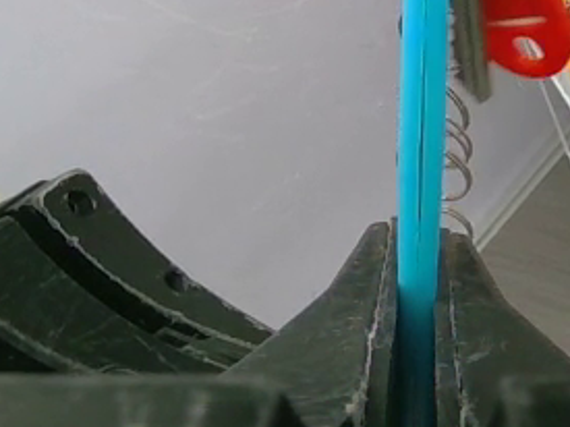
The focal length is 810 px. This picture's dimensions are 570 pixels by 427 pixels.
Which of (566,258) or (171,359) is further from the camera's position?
(566,258)

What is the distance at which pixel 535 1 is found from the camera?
0.13m

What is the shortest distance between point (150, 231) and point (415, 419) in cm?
60.8

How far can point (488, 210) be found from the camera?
2.982 ft

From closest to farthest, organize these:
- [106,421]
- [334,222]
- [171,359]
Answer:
1. [106,421]
2. [171,359]
3. [334,222]

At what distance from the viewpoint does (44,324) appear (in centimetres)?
18.8

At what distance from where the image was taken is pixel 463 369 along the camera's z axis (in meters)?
0.08

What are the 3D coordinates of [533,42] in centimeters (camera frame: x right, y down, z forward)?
(4.4, -3.0, 13.7)

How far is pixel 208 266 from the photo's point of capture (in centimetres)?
73.5

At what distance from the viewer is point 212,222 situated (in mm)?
728

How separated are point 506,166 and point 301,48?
12.57 inches

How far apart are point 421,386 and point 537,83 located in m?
0.89

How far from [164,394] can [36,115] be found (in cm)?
62.4

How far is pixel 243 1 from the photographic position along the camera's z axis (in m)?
0.70

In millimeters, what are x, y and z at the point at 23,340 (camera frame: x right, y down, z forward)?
(-54, 26, 184)

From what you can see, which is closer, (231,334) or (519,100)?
(231,334)

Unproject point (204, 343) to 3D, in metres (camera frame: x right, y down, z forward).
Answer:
(-0.018, 0.031, 0.203)

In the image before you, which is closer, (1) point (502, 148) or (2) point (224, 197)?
(2) point (224, 197)

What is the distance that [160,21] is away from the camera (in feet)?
2.18

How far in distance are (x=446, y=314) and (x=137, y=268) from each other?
12.6 cm

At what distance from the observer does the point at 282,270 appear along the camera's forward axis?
779mm

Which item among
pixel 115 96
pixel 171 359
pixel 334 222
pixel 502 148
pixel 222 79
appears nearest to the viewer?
pixel 171 359

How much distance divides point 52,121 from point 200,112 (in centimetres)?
11.9
